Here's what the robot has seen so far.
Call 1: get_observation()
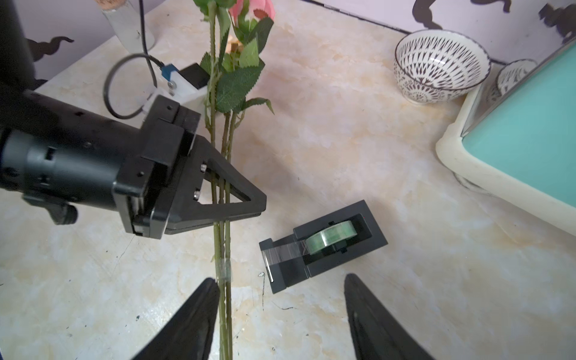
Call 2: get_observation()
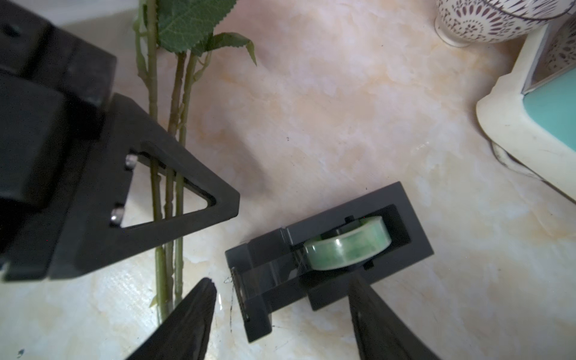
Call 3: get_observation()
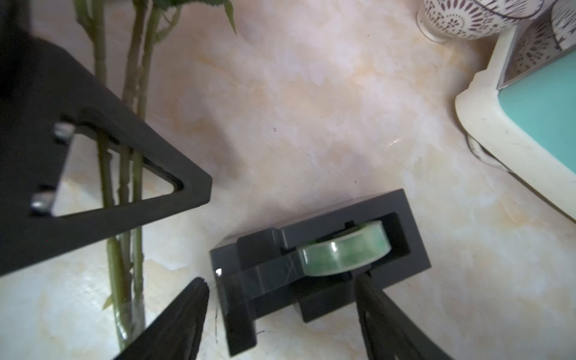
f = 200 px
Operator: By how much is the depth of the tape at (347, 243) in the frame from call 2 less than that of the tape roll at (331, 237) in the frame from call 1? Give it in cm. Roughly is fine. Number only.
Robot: 7
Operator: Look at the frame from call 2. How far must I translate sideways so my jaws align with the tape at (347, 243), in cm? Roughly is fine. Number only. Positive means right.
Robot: 3
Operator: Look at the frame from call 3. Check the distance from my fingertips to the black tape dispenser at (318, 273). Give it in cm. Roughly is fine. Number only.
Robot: 2
